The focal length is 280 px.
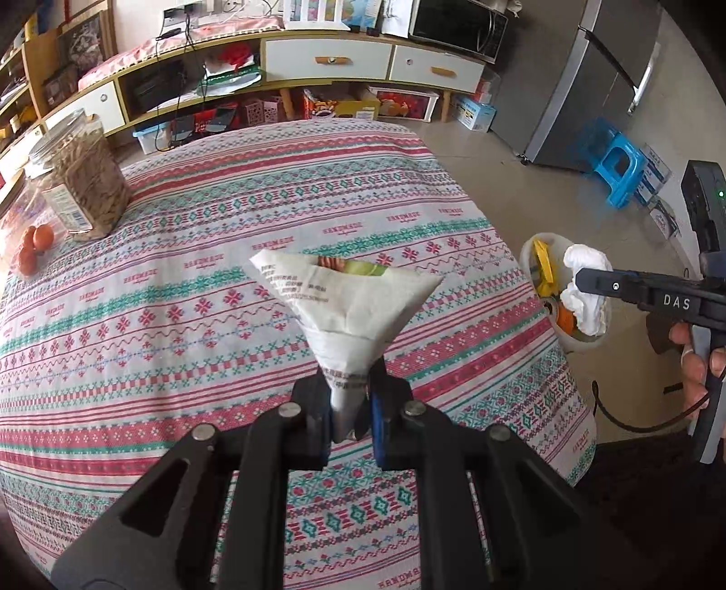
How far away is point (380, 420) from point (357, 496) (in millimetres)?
134

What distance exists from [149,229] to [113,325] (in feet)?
0.371

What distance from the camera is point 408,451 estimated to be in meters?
0.067

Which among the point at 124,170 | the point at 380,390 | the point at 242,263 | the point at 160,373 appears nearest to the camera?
the point at 380,390

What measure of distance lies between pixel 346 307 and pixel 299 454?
0.049m

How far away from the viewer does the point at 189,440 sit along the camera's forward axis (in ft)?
0.195

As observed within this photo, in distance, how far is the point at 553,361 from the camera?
230 mm

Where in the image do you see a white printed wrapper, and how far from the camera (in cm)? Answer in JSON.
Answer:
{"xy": [345, 300], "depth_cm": 9.3}

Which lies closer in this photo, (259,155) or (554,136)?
(259,155)

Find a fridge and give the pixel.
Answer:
[590, 82]

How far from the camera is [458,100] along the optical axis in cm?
117.4

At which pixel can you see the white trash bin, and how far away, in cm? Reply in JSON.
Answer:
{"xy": [531, 259], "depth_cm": 31.5}

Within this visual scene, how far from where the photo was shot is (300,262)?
0.101m

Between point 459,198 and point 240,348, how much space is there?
0.317 metres

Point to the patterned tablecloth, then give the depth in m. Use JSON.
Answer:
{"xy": [182, 327], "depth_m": 0.203}

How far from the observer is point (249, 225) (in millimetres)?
267

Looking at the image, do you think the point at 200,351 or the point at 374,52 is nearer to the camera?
the point at 200,351

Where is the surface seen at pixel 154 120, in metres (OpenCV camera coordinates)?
(-0.739, -0.619, 0.713)

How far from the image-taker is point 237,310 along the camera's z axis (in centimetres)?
21.8

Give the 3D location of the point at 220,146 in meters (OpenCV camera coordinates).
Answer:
(-0.188, -0.200, 0.334)

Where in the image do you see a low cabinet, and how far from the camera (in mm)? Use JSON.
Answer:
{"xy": [327, 59], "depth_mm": 760}

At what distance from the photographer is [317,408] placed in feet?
0.260
